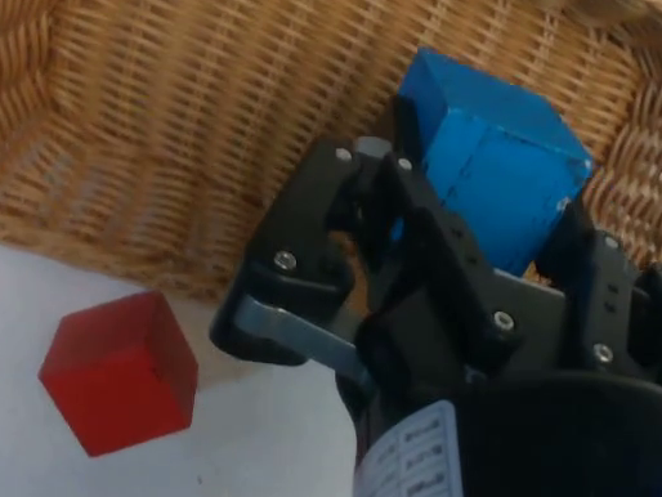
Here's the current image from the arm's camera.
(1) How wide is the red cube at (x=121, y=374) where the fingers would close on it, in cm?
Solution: About 6.9 centimeters.
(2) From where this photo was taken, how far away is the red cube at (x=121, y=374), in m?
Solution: Close to 0.343 meters.
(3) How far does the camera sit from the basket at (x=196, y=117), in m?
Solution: That's 0.329 meters.
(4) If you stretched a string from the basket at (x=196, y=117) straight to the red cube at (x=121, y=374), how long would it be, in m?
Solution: Roughly 0.116 meters.
